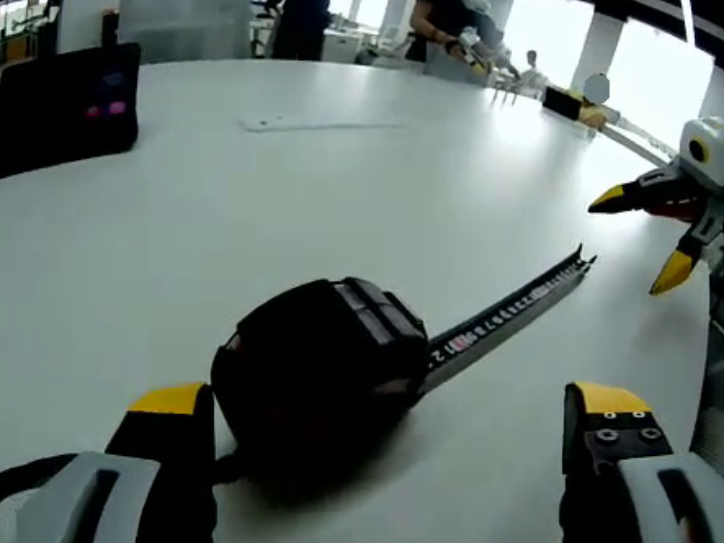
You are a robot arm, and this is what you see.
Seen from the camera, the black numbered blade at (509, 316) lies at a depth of 23 centimetres.
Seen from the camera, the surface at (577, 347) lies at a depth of 23 centimetres.
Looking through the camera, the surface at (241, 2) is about 85 centimetres away.
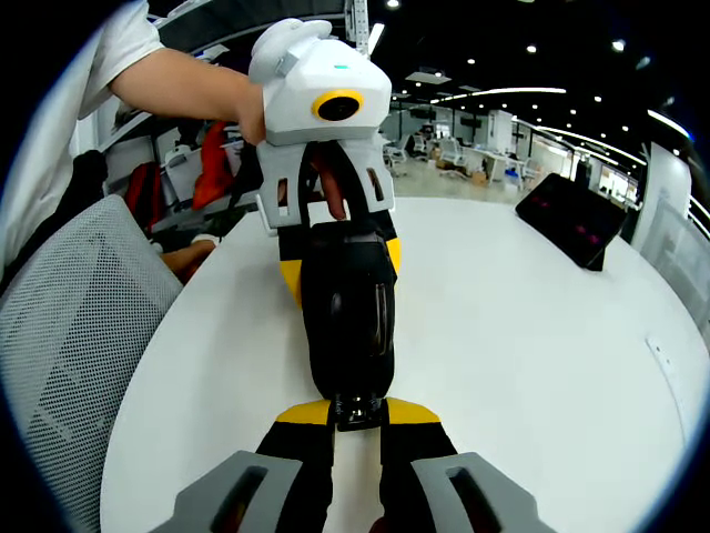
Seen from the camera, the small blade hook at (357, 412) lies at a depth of 11 centimetres.
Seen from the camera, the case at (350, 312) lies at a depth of 11 centimetres.
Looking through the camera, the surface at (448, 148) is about 410 centimetres away.
